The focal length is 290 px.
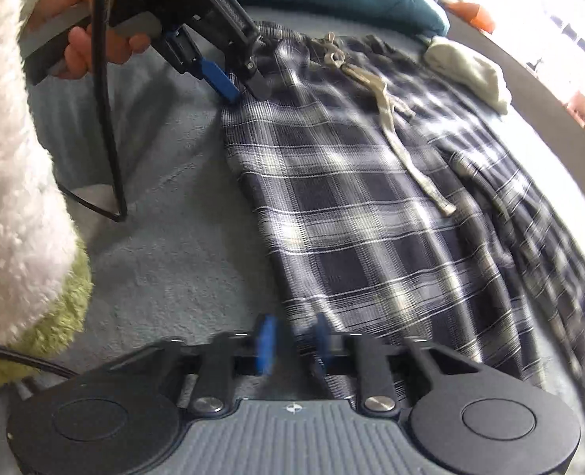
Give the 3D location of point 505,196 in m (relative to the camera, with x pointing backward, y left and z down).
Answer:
(-0.276, -0.250, -0.052)

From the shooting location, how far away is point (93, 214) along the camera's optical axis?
182 millimetres

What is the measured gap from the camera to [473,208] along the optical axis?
230 millimetres

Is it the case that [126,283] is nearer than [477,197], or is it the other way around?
[126,283]

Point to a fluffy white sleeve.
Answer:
(17, 157)

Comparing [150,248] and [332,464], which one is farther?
[150,248]

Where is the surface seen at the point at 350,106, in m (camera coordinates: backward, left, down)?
(-0.286, -0.060, -0.140)

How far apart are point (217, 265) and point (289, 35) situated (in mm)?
336

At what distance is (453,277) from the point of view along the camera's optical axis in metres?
0.197

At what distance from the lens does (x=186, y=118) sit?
23.1 centimetres

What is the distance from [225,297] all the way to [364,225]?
106 mm

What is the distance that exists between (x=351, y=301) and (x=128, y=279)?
139 mm

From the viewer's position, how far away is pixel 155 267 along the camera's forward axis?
6.52 inches

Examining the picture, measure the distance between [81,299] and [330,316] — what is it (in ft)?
0.438

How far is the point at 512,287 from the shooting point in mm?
204

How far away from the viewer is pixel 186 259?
17.1 centimetres

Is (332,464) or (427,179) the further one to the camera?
(427,179)

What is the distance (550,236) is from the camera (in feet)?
0.951
